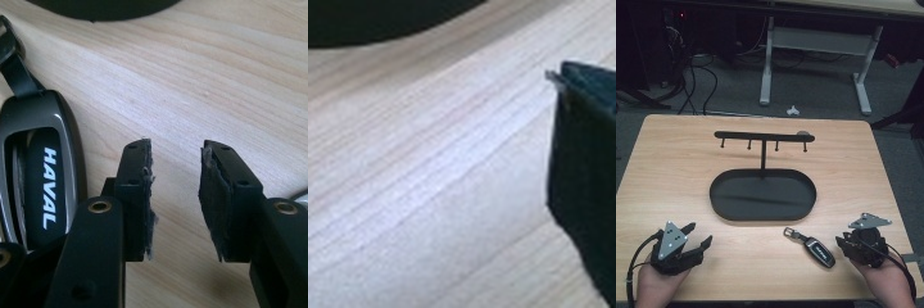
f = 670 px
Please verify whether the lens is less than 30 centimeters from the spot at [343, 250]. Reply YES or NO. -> YES
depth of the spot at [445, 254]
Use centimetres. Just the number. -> 15.6
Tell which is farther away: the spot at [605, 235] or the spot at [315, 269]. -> spot at [315, 269]
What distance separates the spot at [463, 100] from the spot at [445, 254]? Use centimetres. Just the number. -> 4.7
